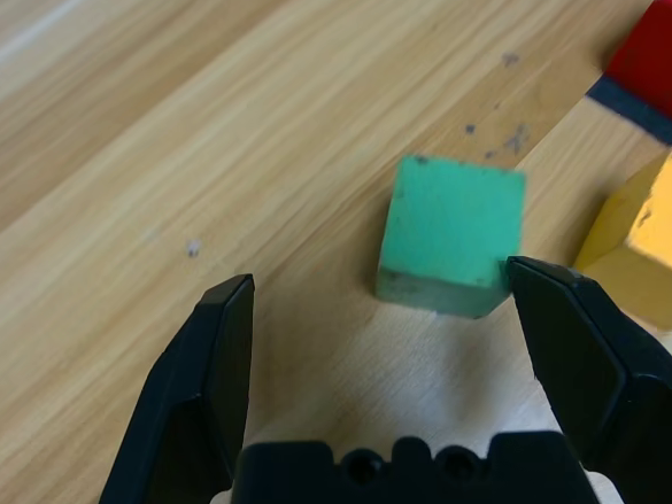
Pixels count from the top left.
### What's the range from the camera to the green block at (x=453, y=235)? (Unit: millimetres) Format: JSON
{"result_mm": 132}

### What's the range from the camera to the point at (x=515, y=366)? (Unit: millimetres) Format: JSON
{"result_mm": 159}

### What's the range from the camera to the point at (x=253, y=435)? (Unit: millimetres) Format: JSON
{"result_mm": 154}

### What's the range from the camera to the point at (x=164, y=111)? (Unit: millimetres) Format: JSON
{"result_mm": 205}

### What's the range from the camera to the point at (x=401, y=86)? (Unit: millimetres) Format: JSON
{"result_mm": 203}

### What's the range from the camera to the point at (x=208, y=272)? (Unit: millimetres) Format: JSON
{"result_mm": 177}

